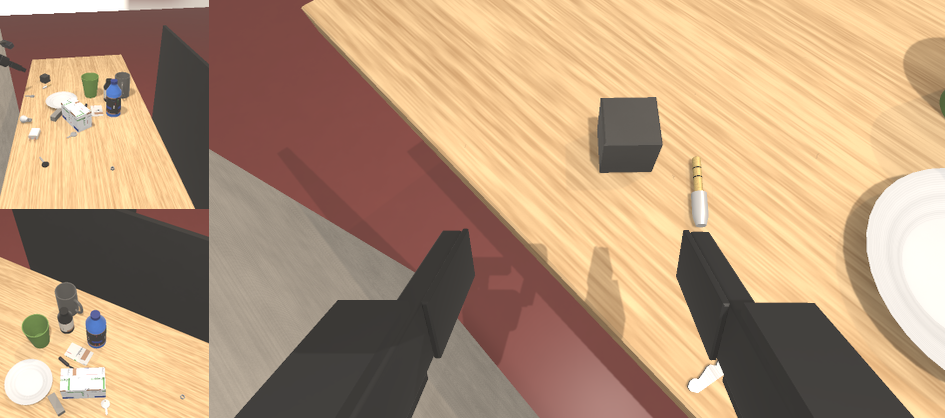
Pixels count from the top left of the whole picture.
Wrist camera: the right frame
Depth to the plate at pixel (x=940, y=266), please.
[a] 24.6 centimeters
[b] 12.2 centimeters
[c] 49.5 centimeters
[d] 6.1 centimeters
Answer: a
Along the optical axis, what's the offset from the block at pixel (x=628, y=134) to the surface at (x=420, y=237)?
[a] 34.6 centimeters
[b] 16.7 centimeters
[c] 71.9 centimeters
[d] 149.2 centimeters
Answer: c
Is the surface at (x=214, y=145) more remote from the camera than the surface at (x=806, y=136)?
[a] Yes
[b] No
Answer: a
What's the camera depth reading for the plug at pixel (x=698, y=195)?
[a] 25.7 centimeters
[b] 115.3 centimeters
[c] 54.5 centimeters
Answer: a
